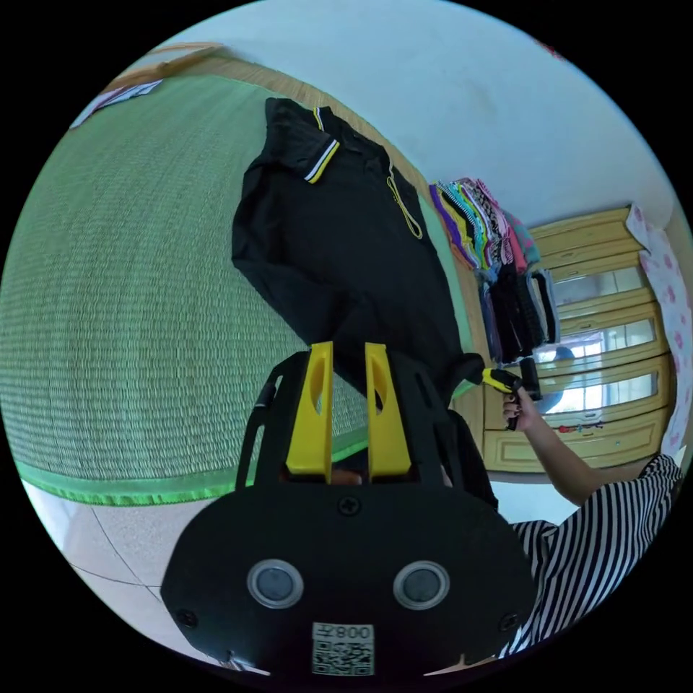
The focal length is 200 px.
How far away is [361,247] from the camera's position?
28.7 centimetres

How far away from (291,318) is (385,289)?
7.05 inches

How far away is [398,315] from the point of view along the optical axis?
32.4cm

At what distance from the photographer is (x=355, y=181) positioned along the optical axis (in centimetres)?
31.3

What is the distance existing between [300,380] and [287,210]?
0.225 m

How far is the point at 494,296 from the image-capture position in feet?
3.061

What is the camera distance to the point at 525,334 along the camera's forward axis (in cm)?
82.0

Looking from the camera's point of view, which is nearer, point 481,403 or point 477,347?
point 477,347

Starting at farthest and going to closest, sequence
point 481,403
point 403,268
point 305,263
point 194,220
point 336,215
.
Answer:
point 481,403 → point 403,268 → point 336,215 → point 305,263 → point 194,220

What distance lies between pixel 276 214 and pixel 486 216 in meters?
0.850

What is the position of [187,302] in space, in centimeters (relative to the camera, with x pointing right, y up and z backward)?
(-13.4, 4.0, -13.1)

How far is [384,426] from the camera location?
75mm

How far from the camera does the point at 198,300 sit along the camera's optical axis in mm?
138

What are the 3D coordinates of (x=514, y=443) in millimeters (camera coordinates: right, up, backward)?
(1249, -700, -1151)

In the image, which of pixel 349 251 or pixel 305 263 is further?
pixel 349 251

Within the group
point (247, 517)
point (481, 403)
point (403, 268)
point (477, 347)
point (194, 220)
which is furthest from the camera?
point (481, 403)

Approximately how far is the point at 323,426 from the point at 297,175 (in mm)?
320

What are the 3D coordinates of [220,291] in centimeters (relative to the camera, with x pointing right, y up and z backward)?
(-11.5, 5.3, -15.2)

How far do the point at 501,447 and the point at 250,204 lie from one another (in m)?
1.898

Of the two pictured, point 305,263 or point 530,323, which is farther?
point 530,323

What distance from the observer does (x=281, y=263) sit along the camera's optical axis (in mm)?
191

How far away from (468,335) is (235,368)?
0.727 m

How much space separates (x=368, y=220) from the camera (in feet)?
1.035
